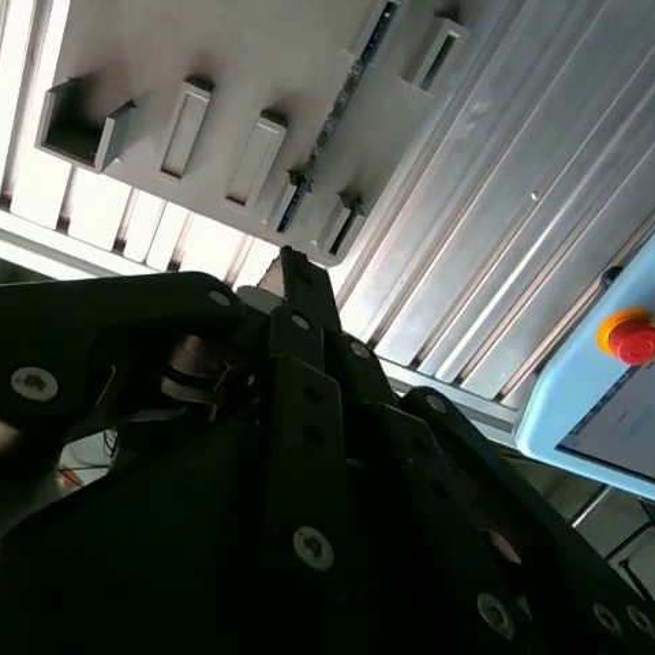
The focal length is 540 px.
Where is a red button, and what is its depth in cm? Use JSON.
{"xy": [636, 340], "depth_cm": 34.0}
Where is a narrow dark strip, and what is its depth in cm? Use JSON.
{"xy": [348, 88], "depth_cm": 30.9}
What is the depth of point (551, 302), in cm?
38.5
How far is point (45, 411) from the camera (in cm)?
7.3
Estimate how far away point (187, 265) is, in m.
0.381
